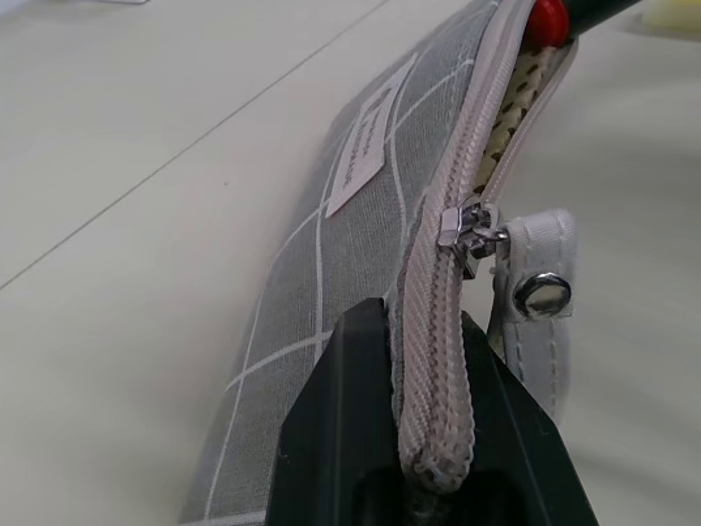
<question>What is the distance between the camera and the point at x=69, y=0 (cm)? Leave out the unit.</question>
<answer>52.7</answer>
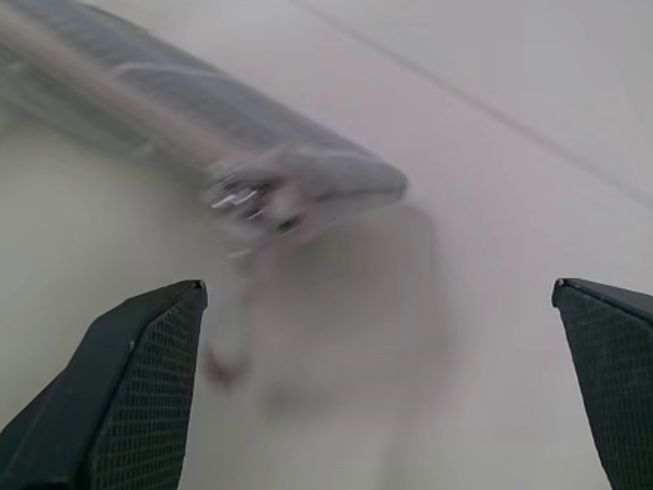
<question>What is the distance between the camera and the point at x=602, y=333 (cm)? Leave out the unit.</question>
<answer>8.6</answer>
